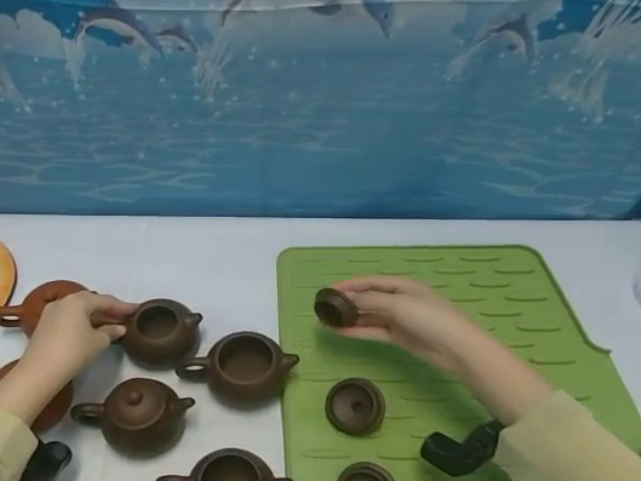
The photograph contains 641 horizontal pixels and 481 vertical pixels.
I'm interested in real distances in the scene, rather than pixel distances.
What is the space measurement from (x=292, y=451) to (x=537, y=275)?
354mm

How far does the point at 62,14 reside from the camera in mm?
488

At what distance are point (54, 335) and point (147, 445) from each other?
13.7 centimetres

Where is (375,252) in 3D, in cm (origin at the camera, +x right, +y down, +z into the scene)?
(6.5, 1.6, 73.4)

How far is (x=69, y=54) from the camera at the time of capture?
0.519m

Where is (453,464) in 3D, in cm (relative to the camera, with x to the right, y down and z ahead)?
(10.0, 19.1, 46.8)

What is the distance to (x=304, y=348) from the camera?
1.963 feet

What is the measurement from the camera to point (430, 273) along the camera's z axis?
2.199 ft

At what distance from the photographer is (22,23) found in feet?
1.629

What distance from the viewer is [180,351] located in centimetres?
55.0

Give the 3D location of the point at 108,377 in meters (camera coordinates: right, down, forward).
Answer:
(-0.215, 0.155, 0.563)

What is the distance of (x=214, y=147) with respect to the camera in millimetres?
643

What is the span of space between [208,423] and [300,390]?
0.312 feet

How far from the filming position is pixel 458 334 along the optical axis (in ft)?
1.517

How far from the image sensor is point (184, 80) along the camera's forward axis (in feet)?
1.805

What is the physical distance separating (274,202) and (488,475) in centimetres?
41.3
